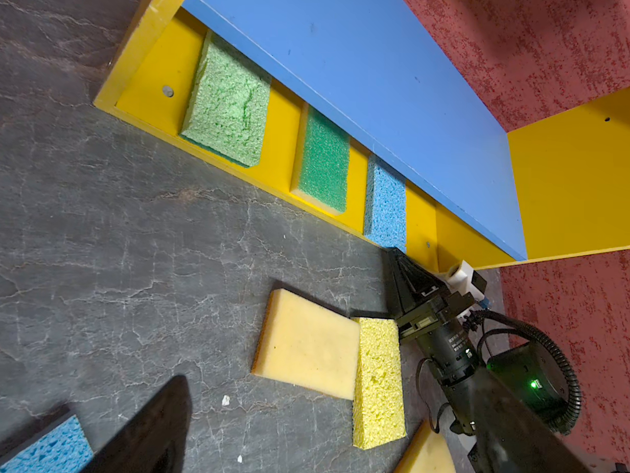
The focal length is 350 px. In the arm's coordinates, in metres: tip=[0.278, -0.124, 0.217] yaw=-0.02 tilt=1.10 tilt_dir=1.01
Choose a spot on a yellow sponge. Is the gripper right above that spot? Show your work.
Yellow sponge: at (377, 408)
Where the gripper would land: (102, 373)
Gap right in the picture ≈ 0.270 m
Gap up in the picture ≈ -0.041 m
Picture right, in the arm's axes = (cos(yaw), sin(yaw)) = (cos(-0.02), sin(-0.02)) = (1.000, -0.020)
Picture up, in the arm's axes = (-sin(yaw), cos(yaw)) = (0.020, 1.000)
Move = gap right * picture right + gap up * picture up = 0.270 * (1.000, -0.020) + (-0.041) * (0.020, 1.000) = (0.269, -0.046) m
New position = tip + move = (0.278, -0.124) + (0.269, -0.046) = (0.547, -0.170) m
Distance to move = sqrt(0.269^2 + (-0.046)^2) = 0.273 m
Lined up (within 0.02 m)? 0.273 >= 0.02, so no
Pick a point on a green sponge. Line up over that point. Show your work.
Green sponge: at (224, 122)
Where the gripper would land: (102, 373)
Gap right in the picture ≈ 0.045 m
Gap up in the picture ≈ 0.188 m
Picture right, in the arm's axes = (cos(yaw), sin(yaw)) = (cos(-0.02), sin(-0.02)) = (1.000, -0.020)
Picture up, in the arm's axes = (-sin(yaw), cos(yaw)) = (0.020, 1.000)
Move = gap right * picture right + gap up * picture up = 0.045 * (1.000, -0.020) + 0.188 * (0.020, 1.000) = (0.049, 0.187) m
New position = tip + move = (0.278, -0.124) + (0.049, 0.187) = (0.327, 0.063) m
Distance to move = sqrt(0.049^2 + 0.187^2) = 0.193 m
Lined up before moving (within 0.02 m)? 0.193 >= 0.02, so no
